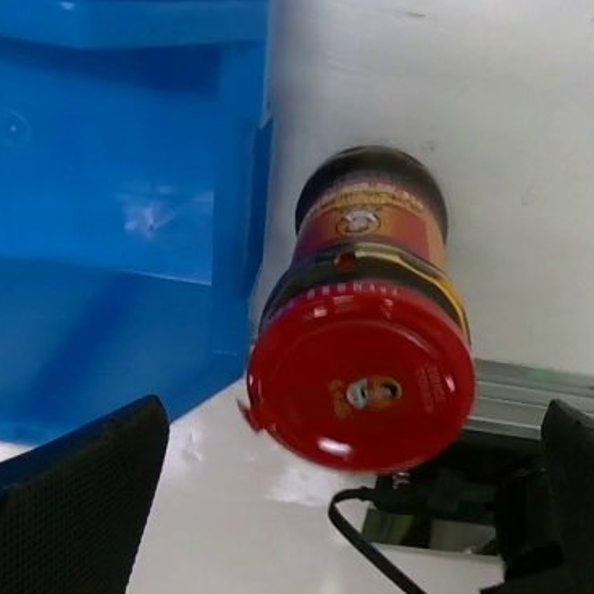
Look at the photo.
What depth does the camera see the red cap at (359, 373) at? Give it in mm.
176 mm
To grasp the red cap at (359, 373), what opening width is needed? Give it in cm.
6 cm
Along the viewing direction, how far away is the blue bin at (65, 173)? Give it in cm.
28 cm
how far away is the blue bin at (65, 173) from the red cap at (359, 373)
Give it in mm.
192 mm
